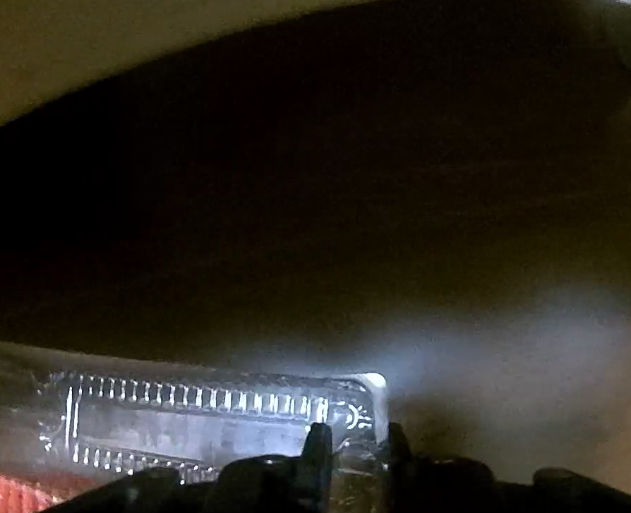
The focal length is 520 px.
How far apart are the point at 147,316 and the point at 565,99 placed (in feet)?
0.79

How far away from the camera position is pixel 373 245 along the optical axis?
24.1 centimetres

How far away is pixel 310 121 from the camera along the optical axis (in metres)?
0.26

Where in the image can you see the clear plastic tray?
[170, 419]

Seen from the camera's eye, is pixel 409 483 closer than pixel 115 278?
Yes

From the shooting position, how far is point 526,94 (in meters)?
0.25

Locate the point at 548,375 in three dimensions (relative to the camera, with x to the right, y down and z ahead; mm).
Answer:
(105, 52, 215)

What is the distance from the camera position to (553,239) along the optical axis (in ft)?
0.76

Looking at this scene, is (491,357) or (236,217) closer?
(491,357)

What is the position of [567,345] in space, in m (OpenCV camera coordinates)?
(0.114, 0.039, 0.217)

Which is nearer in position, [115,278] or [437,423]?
[437,423]

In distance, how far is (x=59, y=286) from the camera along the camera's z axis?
0.865 feet

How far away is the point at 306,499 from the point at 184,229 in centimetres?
18.8

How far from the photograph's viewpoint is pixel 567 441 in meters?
0.21

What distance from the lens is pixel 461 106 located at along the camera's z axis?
251 millimetres

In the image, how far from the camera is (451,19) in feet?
0.86

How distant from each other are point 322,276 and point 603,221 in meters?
0.14

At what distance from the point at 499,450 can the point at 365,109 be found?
176 millimetres
